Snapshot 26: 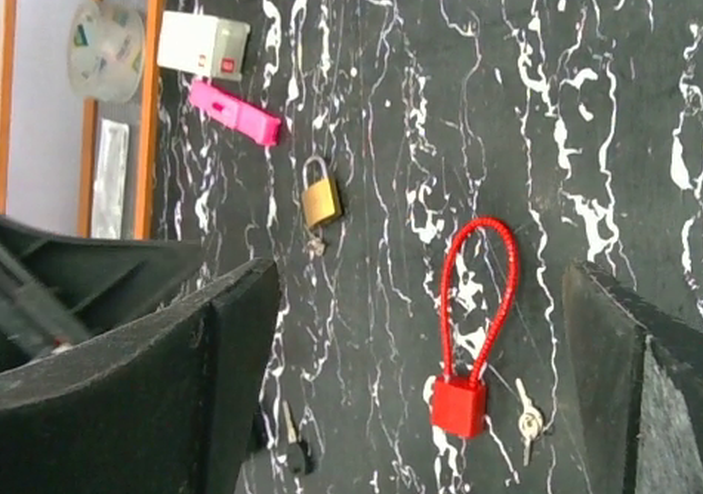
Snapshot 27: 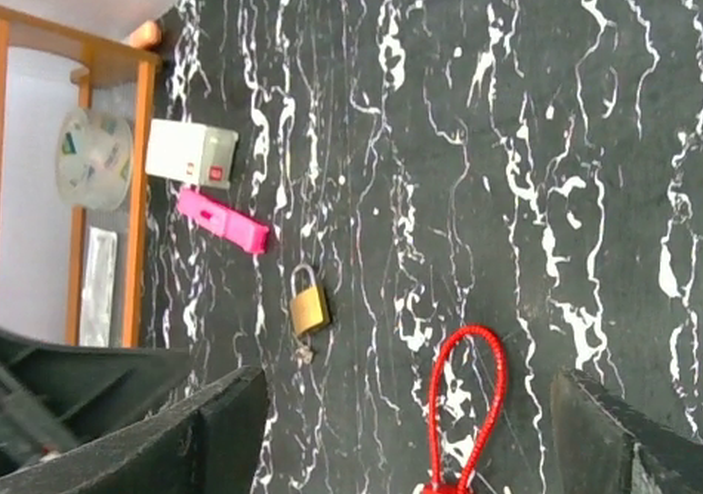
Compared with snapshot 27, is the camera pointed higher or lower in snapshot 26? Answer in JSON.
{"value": "lower"}
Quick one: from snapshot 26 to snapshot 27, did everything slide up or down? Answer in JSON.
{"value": "down"}
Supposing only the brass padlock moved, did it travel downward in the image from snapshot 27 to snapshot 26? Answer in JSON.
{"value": "no"}
